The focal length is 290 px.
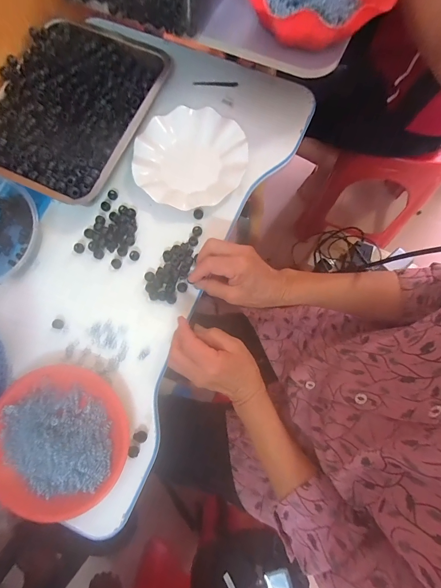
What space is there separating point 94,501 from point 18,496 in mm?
98

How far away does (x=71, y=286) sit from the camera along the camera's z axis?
0.453m

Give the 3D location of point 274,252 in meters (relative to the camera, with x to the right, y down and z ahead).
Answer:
(0.227, -0.170, 1.280)

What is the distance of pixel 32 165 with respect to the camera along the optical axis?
1.534 ft

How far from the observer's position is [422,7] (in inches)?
17.80

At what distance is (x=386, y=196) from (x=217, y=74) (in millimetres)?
932

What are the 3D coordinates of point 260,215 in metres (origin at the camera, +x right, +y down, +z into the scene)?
(0.122, -0.239, 0.946)

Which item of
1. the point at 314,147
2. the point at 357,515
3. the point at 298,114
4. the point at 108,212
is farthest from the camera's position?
the point at 314,147

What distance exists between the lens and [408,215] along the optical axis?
0.913 m

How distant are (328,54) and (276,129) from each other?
0.374ft

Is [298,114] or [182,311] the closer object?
[182,311]

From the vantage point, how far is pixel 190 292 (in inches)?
18.04

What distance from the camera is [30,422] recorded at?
1.227 ft

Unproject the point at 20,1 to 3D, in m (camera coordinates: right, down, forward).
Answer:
(-0.322, -0.462, 0.505)

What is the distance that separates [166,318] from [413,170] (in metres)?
0.762

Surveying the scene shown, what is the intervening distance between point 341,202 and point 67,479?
1.272 m

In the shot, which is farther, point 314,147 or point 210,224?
point 314,147

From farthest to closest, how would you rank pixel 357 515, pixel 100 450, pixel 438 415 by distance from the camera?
pixel 100 450
pixel 357 515
pixel 438 415

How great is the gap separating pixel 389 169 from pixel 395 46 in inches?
10.03

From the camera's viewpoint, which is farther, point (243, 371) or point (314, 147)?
point (314, 147)

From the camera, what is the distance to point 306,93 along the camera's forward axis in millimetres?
549

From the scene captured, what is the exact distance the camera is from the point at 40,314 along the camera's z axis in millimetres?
437

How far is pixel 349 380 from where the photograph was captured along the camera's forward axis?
335 mm
